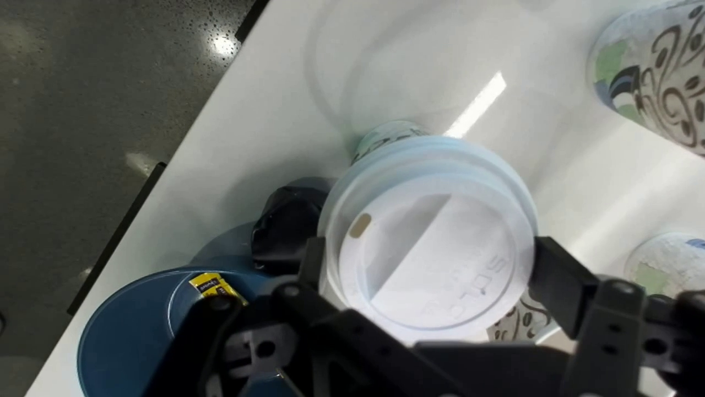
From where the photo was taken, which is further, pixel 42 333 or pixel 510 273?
pixel 42 333

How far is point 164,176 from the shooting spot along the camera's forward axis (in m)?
0.270

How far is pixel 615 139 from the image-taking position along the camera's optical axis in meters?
0.265

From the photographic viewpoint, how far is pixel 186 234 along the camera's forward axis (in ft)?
0.945

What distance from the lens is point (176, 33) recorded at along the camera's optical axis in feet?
3.435

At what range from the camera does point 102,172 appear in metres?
1.198

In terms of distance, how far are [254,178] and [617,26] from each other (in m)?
0.235

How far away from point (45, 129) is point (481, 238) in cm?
137.4

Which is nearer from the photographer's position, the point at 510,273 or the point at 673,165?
the point at 510,273

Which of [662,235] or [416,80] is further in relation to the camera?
[662,235]

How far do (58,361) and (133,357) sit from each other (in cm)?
10.7

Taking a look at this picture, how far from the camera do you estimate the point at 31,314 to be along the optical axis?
1.401m

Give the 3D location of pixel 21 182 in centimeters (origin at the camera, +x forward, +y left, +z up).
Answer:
(120.7, 99.3, 5.6)

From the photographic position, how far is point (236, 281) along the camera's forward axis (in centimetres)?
29.4

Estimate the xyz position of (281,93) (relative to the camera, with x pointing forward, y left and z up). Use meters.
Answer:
(0.250, 0.046, 0.067)

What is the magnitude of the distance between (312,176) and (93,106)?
112.2cm

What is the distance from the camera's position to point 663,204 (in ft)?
0.934

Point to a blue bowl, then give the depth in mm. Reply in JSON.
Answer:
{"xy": [124, 331], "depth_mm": 267}
